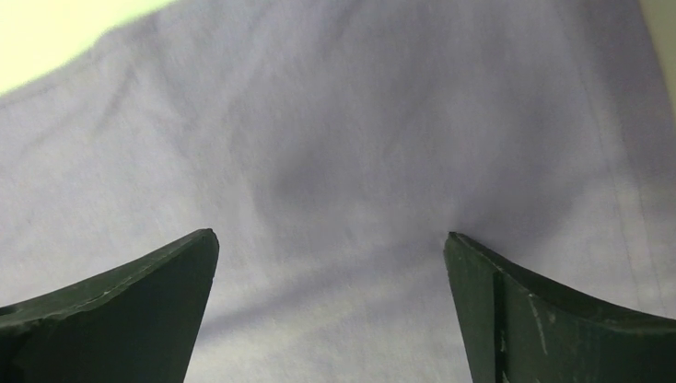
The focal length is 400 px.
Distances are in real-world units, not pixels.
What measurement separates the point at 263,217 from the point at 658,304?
0.15 meters

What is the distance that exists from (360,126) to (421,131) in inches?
0.91

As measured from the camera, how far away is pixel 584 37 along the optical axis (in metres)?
0.12

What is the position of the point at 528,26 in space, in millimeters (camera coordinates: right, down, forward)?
(63, -54, 127)

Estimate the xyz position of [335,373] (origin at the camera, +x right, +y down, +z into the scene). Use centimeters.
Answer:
(-0.1, 8.5, 18.4)

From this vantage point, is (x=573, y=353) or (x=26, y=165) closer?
(x=573, y=353)

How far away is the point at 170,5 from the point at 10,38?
9.6 centimetres

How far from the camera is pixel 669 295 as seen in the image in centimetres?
13.4

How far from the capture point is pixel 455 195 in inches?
5.82

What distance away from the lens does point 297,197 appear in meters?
0.17

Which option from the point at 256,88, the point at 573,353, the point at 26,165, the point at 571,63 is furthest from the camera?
the point at 26,165

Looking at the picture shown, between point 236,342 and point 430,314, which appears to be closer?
point 430,314

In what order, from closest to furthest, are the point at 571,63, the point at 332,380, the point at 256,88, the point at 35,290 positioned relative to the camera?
the point at 571,63 < the point at 256,88 < the point at 332,380 < the point at 35,290

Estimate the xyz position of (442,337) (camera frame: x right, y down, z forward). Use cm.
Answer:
(4.4, 6.1, 16.4)

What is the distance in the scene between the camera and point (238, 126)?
168 mm

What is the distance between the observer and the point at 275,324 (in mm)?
188

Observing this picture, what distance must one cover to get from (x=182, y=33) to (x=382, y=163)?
10.0 centimetres

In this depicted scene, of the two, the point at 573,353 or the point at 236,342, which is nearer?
the point at 573,353

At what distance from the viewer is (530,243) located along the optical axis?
14.4cm

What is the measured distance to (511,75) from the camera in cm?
13.3

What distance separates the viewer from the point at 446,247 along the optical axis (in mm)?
152

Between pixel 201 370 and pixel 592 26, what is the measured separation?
0.755ft

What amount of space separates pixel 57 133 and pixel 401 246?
179 mm
